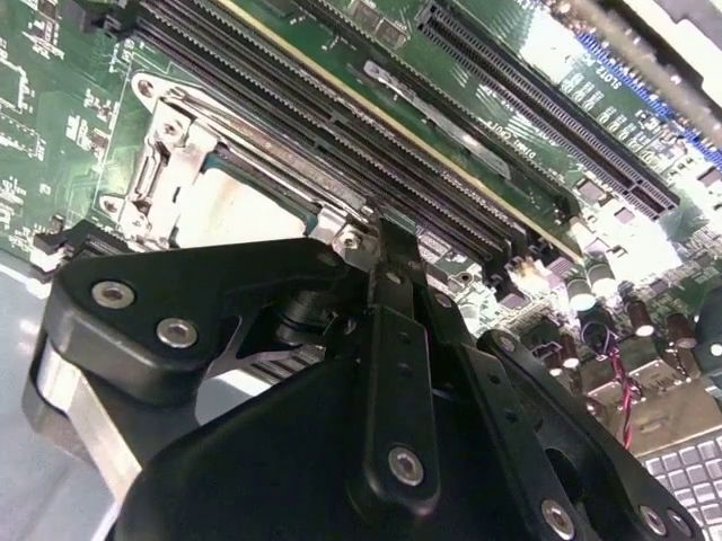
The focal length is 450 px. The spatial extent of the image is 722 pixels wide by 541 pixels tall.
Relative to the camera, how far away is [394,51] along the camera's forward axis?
0.123m

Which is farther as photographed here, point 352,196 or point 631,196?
point 352,196

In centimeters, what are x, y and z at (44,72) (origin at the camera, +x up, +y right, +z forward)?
(6.4, -10.3, 14.5)

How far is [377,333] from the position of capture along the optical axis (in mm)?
89

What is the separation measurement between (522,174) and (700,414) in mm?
106

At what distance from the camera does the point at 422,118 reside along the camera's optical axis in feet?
0.431

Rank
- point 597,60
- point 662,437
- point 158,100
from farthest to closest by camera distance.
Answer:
1. point 662,437
2. point 158,100
3. point 597,60

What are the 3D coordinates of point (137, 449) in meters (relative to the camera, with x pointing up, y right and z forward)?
(-0.026, -0.031, 0.063)

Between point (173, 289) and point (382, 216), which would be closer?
point (173, 289)

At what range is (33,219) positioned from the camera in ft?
0.624

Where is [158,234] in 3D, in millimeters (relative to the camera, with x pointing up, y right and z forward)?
(13, -79, 174)

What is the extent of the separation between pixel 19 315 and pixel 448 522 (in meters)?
0.211

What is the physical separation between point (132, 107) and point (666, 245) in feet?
0.604

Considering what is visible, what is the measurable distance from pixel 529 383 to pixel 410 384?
4.2 centimetres

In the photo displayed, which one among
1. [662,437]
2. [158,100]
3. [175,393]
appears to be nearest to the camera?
[175,393]

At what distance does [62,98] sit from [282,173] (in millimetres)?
79

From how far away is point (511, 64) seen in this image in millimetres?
113

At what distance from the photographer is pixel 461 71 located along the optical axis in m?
0.124

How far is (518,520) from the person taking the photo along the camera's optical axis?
6.3cm

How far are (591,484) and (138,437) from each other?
0.084 m

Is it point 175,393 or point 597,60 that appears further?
point 597,60

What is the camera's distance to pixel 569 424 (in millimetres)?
97

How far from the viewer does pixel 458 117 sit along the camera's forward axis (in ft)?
0.428
